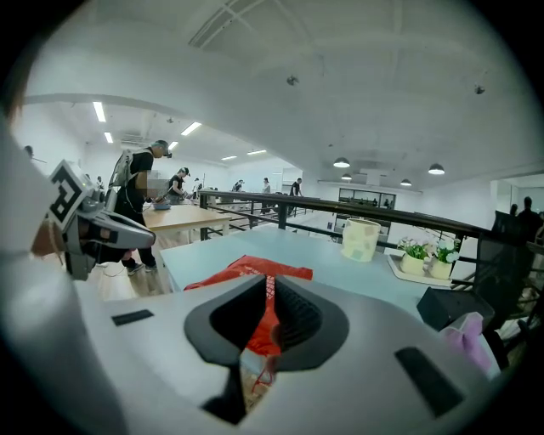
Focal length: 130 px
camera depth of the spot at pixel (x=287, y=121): 9.6 feet
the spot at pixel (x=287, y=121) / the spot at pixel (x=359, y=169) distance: 13.7 feet
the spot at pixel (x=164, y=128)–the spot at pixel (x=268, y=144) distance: 12.2 feet
